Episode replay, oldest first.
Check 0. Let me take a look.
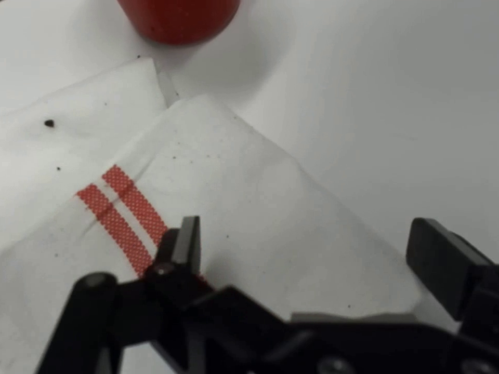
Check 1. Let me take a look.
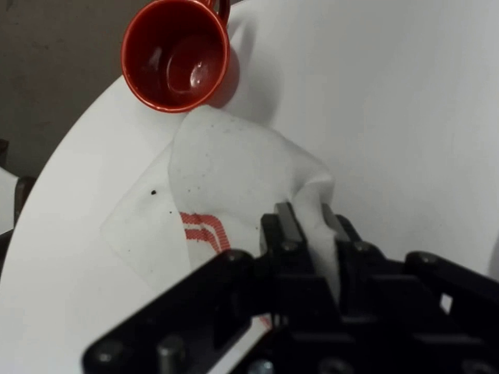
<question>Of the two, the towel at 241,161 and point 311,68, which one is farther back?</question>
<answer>Point 311,68</answer>
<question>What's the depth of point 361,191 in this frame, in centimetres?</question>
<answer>36.1 cm</answer>
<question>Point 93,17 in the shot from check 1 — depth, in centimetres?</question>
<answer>112.8 cm</answer>
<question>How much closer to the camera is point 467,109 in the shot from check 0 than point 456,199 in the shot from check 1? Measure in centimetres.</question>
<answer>12.9 cm</answer>
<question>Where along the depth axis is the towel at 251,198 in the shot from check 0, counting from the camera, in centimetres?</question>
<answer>19.8 cm</answer>
